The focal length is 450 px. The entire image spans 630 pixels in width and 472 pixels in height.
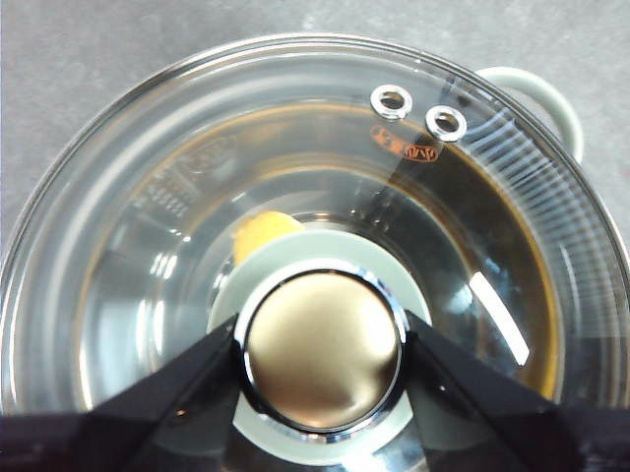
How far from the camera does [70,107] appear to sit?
348mm

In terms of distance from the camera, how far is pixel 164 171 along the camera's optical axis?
0.564ft

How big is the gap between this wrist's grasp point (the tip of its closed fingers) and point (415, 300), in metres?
0.029

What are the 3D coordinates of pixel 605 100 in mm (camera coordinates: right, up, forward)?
(219, 105, 347)

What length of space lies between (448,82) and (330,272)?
0.109m

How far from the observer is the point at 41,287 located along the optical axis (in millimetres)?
150

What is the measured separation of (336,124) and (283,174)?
1.30 inches

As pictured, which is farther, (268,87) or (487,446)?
(268,87)

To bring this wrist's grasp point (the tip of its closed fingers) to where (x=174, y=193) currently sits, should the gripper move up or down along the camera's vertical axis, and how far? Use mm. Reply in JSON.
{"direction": "up", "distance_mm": 44}

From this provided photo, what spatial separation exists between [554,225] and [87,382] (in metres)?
0.180

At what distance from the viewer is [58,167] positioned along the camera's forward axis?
153 millimetres

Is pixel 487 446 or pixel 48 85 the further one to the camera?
pixel 48 85

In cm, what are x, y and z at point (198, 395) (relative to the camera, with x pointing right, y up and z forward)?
(-2.3, -3.0, 8.3)

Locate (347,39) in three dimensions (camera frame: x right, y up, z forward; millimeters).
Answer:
(10, 77, 174)

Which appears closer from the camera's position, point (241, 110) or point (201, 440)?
point (201, 440)

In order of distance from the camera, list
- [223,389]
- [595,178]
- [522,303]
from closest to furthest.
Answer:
[223,389] → [522,303] → [595,178]

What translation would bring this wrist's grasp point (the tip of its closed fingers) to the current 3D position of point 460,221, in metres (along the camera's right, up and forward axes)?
(0.058, 0.033, 0.057)

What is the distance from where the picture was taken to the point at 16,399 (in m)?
0.141

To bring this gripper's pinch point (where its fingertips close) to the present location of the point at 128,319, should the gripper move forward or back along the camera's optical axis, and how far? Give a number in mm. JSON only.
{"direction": "forward", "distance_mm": 39}

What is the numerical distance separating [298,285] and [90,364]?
0.325 feet

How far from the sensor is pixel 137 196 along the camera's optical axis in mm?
168

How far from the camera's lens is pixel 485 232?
0.185m

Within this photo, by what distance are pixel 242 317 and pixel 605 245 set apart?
0.454ft

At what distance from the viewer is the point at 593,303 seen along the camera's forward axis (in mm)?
164

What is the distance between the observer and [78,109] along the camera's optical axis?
0.348 metres

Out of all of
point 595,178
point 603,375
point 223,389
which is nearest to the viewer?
point 223,389

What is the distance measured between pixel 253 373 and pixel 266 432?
18mm
